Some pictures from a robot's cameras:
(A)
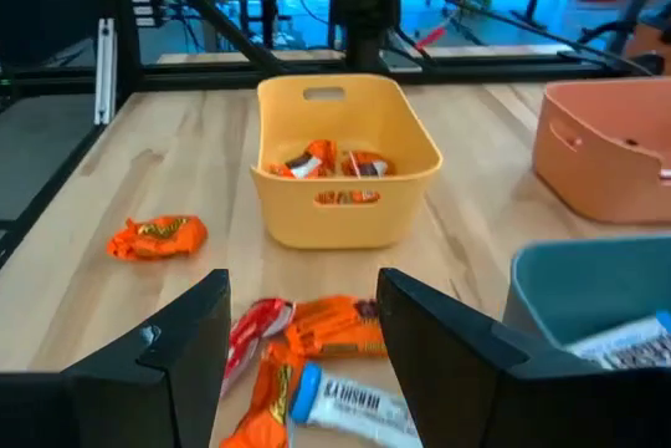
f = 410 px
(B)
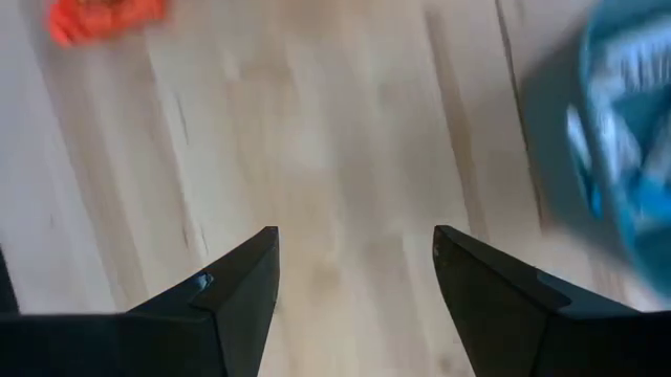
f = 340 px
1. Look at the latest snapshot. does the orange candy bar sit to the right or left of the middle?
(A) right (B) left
B
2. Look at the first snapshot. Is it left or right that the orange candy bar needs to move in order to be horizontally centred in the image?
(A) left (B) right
B
